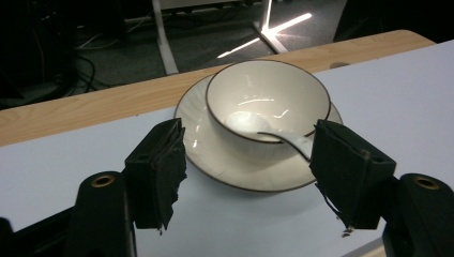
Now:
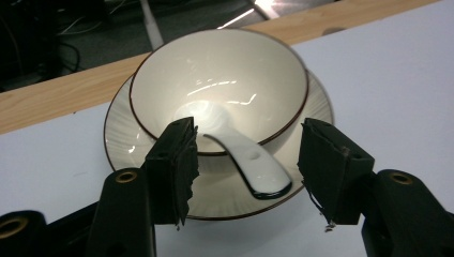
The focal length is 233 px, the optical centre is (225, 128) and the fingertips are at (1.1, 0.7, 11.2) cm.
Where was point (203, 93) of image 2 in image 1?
[247, 106]
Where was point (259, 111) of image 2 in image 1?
[289, 124]
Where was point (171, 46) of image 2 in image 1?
[231, 70]
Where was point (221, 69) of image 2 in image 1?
[263, 89]
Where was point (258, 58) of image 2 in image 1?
[291, 82]
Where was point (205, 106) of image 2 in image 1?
[248, 116]
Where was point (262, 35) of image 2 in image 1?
[294, 66]
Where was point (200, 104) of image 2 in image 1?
[245, 114]
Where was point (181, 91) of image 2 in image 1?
[232, 102]
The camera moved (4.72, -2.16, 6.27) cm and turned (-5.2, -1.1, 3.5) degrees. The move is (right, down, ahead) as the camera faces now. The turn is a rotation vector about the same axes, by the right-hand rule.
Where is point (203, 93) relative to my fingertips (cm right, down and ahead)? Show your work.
In image 1: (247, 106)
Lens distortion: small
With the camera's turn undone = (247, 106) rotated by (5.2, 1.1, -3.5) degrees = (250, 83)
Shift in x = 250 − 203 = 47 px
Pixels from centre = 250 − 225 = 25 px
Depth = (focal length × move right − pixels from centre × move ahead) / shift = (233 × 4.72 − 25 × 6.27) / 47 = (1099.76 − 156.75) / 47 = 943.01 / 47 = 20.1 cm
Right of the camera = (x − centre x) × depth / focal length = (203 − 225) × 20.1 / 233 = -1.9 cm
Down from the camera = (y − centre y) × depth / focal length = (93 − 128) × 20.1 / 233 = -3.0 cm
From the fingertips = (right, down, depth) − fingertips = (-1.9, -3.0, 20.1) − (1.1, 0.7, 11.2) = (-3.0, -3.7, 8.9) cm
Would closing now pinch that exact spot? no
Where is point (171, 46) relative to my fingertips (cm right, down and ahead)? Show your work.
In image 1: (231, 70)
Lens distortion: small
With the camera's turn undone = (231, 70) rotated by (5.2, 1.1, -3.5) degrees = (231, 47)
Shift in x = 231 − 171 = 60 px
Pixels from centre = 231 − 225 = 6 px
Depth = (focal length × move right − pixels from centre × move ahead) / shift = (233 × 4.72 − 6 × 6.27) / 60 = (1099.76 − 37.62) / 60 = 1062.14 / 60 = 17.7 cm
Right of the camera = (x − centre x) × depth / focal length = (171 − 225) × 17.7 / 233 = -4.1 cm
Down from the camera = (y − centre y) × depth / focal length = (46 − 128) × 17.7 / 233 = -6.2 cm
From the fingertips = (right, down, depth) − fingertips = (-4.1, -6.2, 17.7) − (1.1, 0.7, 11.2) = (-5.2, -6.9, 6.5) cm
Would closing now pinch that exact spot? no
